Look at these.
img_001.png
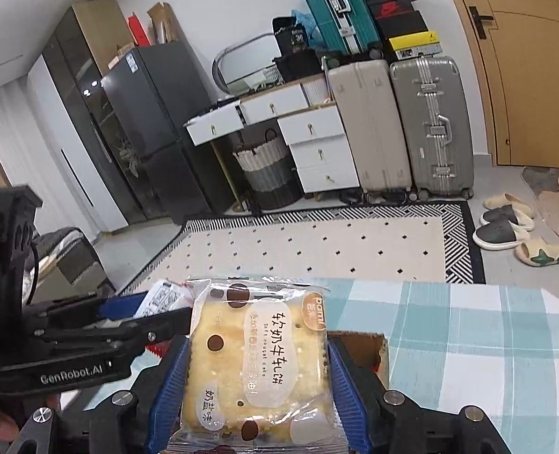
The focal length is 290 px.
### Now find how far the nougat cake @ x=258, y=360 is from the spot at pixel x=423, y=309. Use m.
0.367 m.

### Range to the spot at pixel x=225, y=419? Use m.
0.088 m.

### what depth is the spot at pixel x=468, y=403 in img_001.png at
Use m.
0.235 m.

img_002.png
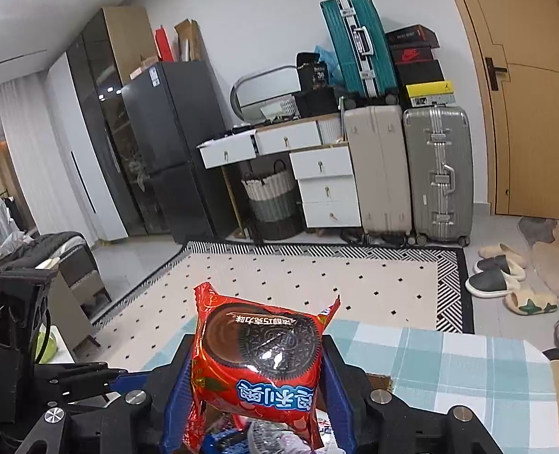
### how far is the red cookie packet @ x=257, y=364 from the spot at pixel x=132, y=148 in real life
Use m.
2.978 m.

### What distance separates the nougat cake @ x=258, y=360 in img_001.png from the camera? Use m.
0.107 m.

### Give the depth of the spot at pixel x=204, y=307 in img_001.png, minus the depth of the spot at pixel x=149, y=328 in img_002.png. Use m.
-1.466 m.

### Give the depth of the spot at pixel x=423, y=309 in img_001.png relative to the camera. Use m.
0.385 m.

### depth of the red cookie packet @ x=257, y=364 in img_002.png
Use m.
0.095 m.

